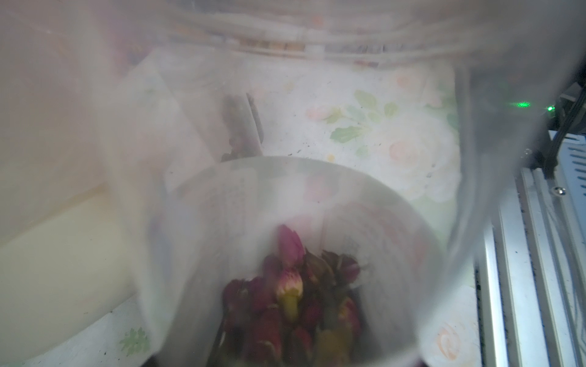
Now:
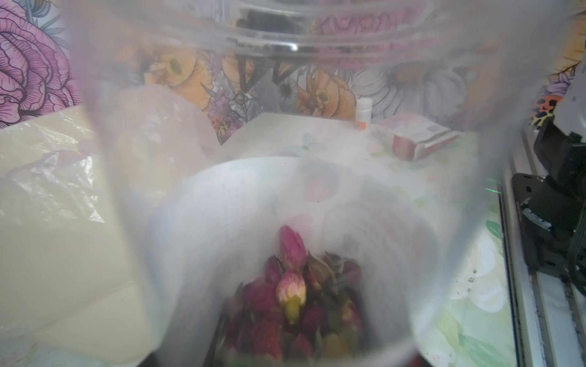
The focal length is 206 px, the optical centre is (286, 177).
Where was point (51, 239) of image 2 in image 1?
out of view
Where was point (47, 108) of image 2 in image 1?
out of view
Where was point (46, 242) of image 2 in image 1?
out of view
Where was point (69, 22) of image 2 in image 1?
out of view
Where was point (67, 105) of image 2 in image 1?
out of view
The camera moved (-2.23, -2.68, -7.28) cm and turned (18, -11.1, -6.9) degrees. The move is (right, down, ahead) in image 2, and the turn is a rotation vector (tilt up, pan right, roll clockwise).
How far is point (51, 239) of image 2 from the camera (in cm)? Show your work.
In image 1: out of view, so can't triangulate
Depth ~ 13.2 cm
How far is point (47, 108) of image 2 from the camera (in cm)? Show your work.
In image 1: out of view, so can't triangulate
Depth ~ 40.2 cm
